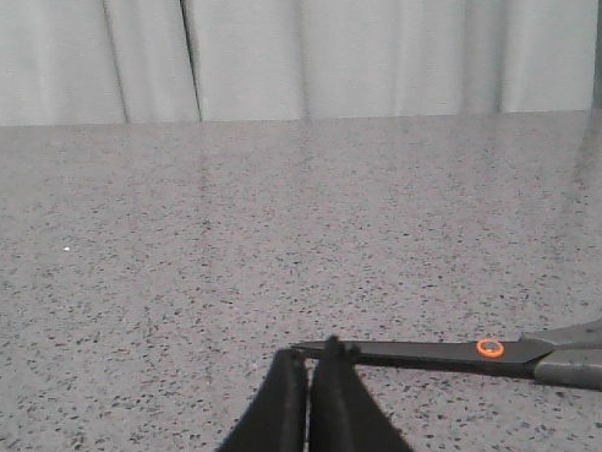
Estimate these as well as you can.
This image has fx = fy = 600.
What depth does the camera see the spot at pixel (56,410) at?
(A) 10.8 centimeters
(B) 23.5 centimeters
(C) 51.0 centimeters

B

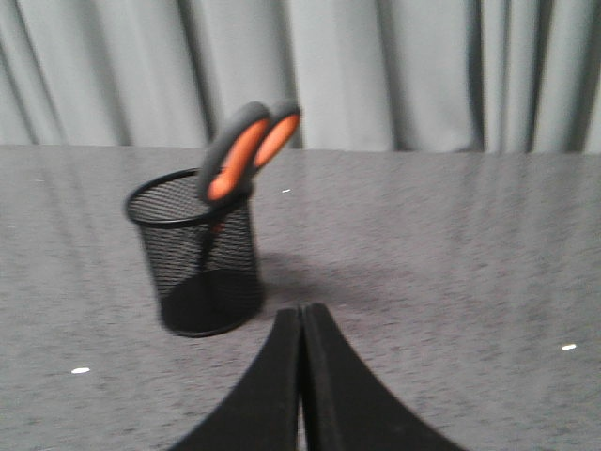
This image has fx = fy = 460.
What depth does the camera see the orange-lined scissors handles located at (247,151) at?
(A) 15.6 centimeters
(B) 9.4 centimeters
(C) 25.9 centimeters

C

